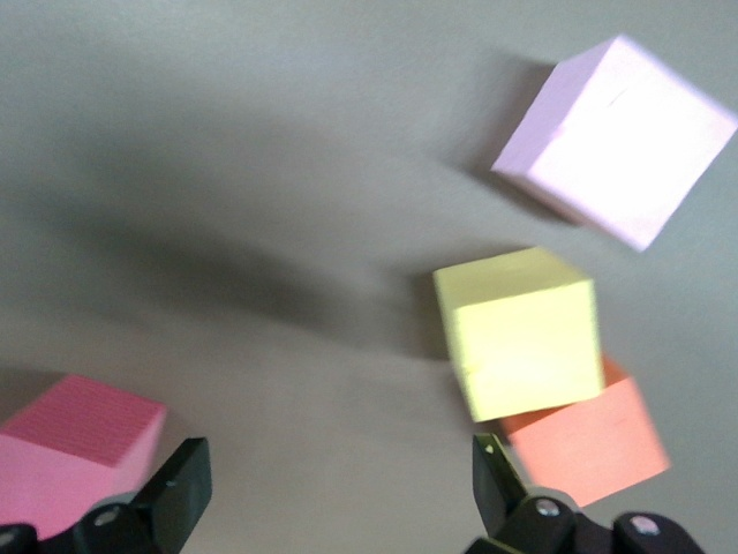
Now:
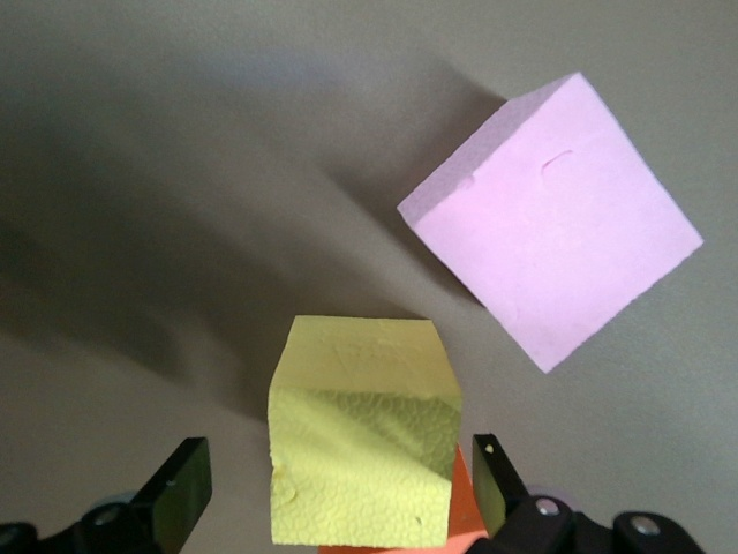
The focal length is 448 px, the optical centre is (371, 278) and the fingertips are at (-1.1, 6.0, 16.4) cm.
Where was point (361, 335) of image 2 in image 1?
[492, 268]
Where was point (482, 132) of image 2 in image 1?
[546, 94]
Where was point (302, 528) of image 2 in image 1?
[498, 404]
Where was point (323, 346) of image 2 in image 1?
[470, 281]
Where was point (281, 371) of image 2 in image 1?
[450, 300]
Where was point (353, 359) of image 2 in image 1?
[497, 282]
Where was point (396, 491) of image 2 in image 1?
[558, 362]
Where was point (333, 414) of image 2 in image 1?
[501, 316]
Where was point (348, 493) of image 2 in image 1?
[525, 371]
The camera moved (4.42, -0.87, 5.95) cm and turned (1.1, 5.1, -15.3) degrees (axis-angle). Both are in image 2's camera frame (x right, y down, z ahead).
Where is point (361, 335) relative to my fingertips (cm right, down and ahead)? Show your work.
In image 1: (492, 268)
Lens distortion: small
Corrected for the turn = (492, 268) rotated by (-1.1, -5.1, 15.3) degrees = (448, 303)
Parallax in x = 448 - 361 = 87 px
Pixels from centre = 448 - 371 = 77 px
Depth = (focal length * move right - pixels from centre * move ahead) / parallax = (448 * 4.42 - 77 * 5.95) / 87 = (1980.16 - 458.15) / 87 = 1522.01 / 87 = 17.5 cm
Right of the camera = (x - centre x) * depth / focal length = (361 - 371) * 17.5 / 448 = -0.4 cm
Down from the camera = (y - centre y) * depth / focal length = (335 - 278) * 17.5 / 448 = 2.2 cm
From the fingertips = (right, down, depth) - fingertips = (-0.4, 2.2, 17.5) - (-1.1, 6.0, 16.4) = (0.7, -3.8, 1.1) cm
Would closing now pinch that exact spot? no
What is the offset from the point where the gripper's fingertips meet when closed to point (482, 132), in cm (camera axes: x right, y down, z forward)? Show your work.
In image 1: (546, 94)
Lens distortion: small
Corrected for the turn = (546, 94) rotated by (-1.1, -5.1, 15.3) degrees = (540, 155)
Parallax in x = 540 - 482 = 58 px
Pixels from centre = 540 - 371 = 169 px
Depth = (focal length * move right - pixels from centre * move ahead) / parallax = (448 * 4.42 - 169 * 5.95) / 58 = (1980.16 - 1005.55) / 58 = 974.61 / 58 = 16.8 cm
Right of the camera = (x - centre x) * depth / focal length = (482 - 371) * 16.8 / 448 = 4.2 cm
Down from the camera = (y - centre y) * depth / focal length = (132 - 278) * 16.8 / 448 = -5.5 cm
From the fingertips = (right, down, depth) - fingertips = (4.2, -5.5, 16.8) - (-1.1, 6.0, 16.4) = (5.3, -11.5, 0.4) cm
Would closing now pinch that exact spot? no
